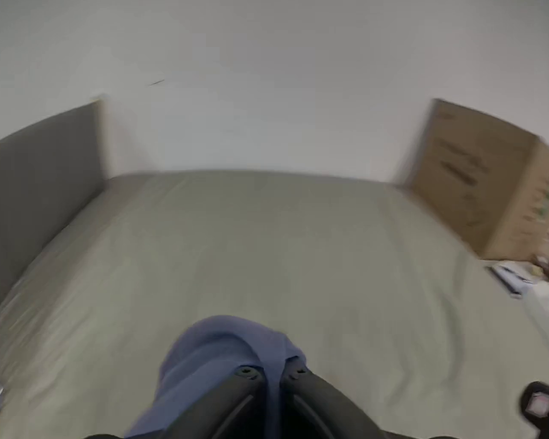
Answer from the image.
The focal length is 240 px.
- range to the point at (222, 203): 31.6 inches
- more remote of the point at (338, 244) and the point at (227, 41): The point at (227, 41)
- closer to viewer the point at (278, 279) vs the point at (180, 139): The point at (278, 279)
